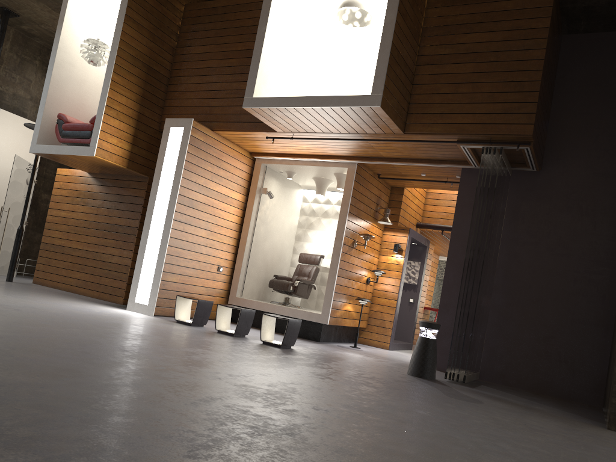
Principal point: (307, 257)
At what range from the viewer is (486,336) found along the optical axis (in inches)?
297

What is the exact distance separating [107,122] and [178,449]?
7152 mm

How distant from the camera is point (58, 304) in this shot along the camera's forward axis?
7259 mm

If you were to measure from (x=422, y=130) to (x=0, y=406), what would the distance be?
5884 mm

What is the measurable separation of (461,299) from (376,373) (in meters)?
1.61

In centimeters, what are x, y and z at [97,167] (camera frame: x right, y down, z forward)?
(-360, -154, 912)

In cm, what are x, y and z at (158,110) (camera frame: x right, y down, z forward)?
(-256, -252, 914)

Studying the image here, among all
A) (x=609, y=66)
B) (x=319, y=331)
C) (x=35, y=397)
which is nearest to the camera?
(x=35, y=397)

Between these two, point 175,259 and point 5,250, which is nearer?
point 175,259

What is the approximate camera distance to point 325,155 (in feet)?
29.1

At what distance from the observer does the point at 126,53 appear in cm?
840

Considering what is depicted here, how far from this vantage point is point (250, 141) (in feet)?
28.9

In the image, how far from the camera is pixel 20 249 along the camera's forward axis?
434 inches

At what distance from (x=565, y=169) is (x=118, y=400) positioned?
6.77 m

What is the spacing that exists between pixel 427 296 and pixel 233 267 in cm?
708

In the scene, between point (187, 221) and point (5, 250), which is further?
point (5, 250)

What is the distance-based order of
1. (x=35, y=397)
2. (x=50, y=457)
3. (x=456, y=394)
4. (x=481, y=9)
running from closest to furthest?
(x=50, y=457), (x=35, y=397), (x=456, y=394), (x=481, y=9)

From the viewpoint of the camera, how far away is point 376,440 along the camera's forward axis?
9.89ft

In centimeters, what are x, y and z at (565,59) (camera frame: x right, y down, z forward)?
(368, -283, 761)

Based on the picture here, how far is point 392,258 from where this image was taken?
10046mm

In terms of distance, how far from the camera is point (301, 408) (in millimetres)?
3485

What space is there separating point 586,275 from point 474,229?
1.75 metres

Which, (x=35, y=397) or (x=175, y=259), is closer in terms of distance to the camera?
(x=35, y=397)
